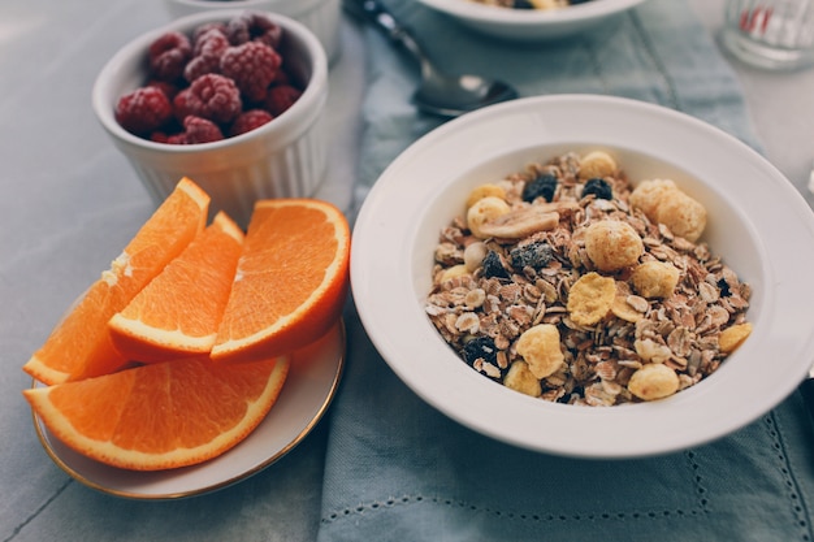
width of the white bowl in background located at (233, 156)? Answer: 3.7 in
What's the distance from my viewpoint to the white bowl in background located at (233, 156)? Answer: 16.2 in
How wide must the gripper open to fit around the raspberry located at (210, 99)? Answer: 0.7 in
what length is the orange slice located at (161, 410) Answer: 3.1 in
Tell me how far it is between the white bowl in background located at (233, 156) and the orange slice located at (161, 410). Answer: 4.3 in
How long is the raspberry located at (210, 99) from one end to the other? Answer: 1.0 in
